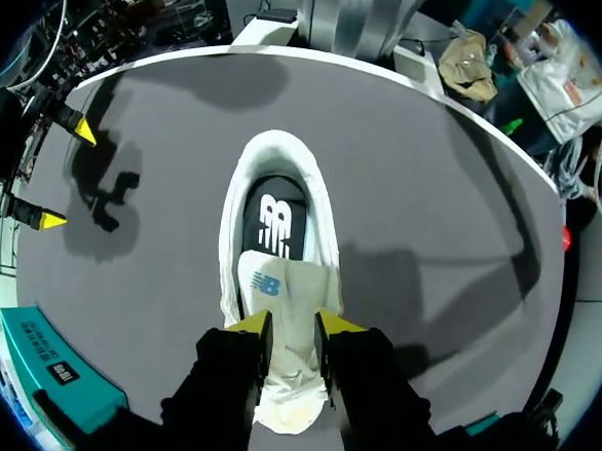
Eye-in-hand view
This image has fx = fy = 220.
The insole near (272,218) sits 197 mm from the camera.
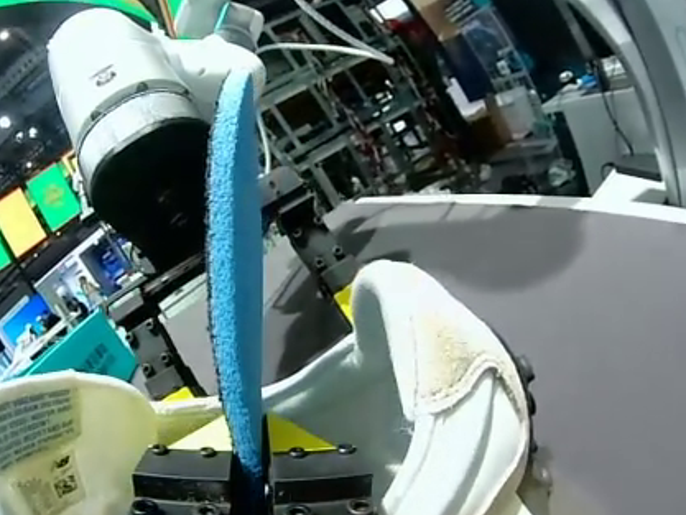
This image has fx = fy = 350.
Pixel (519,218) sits 347 mm from the camera.
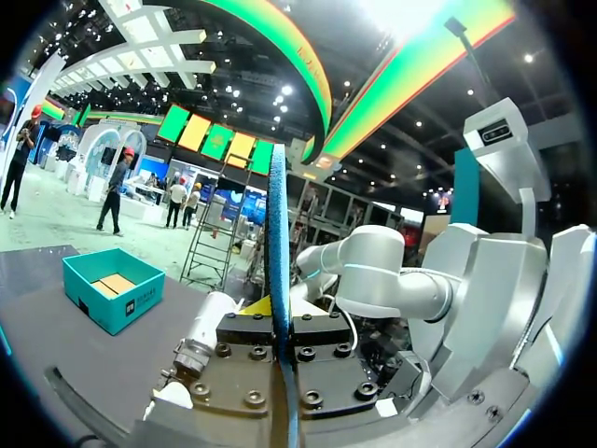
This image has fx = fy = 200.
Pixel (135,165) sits 4496 mm from the camera.
